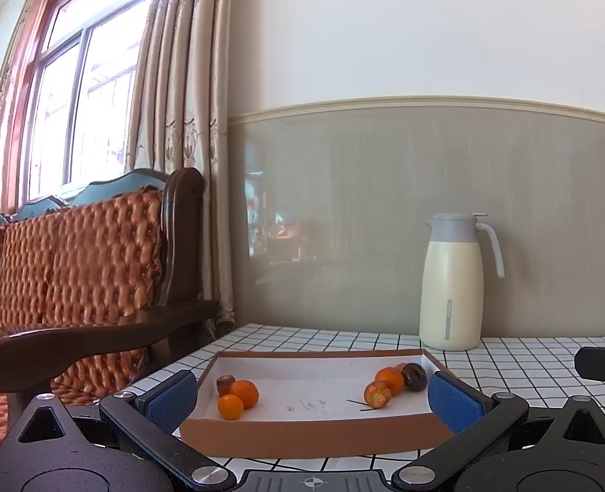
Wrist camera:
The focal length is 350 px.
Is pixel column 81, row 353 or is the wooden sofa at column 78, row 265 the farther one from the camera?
The wooden sofa at column 78, row 265.

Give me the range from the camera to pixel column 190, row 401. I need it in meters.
~0.122m.

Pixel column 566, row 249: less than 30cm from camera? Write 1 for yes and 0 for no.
0

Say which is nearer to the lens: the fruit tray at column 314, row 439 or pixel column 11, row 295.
The fruit tray at column 314, row 439.

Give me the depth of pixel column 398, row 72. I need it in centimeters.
~80.2cm.

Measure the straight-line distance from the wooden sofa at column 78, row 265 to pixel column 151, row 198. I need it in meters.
~0.306m.

